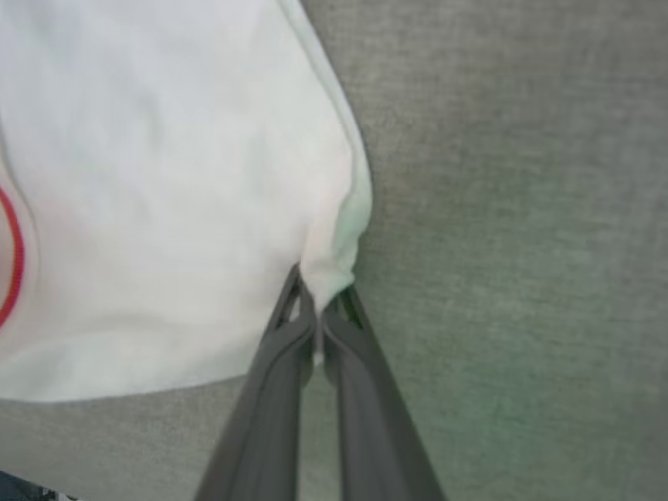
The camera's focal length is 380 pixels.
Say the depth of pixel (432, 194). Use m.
0.095 m
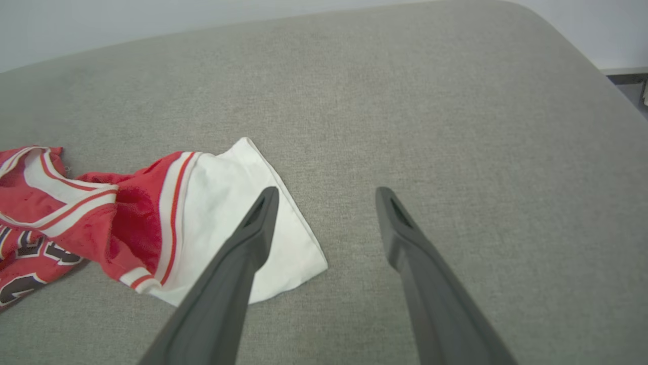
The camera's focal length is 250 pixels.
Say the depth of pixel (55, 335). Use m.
0.177 m
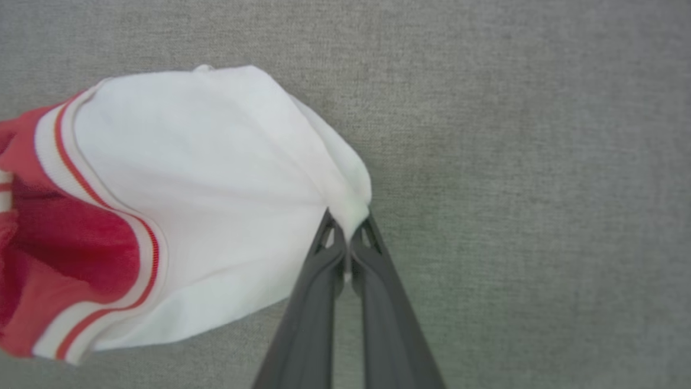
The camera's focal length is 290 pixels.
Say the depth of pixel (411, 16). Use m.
0.125 m
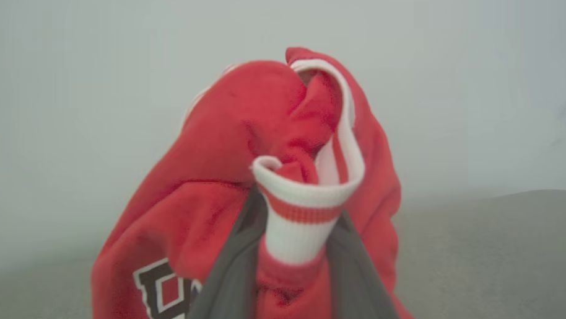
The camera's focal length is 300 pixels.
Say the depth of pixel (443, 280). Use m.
0.358 m
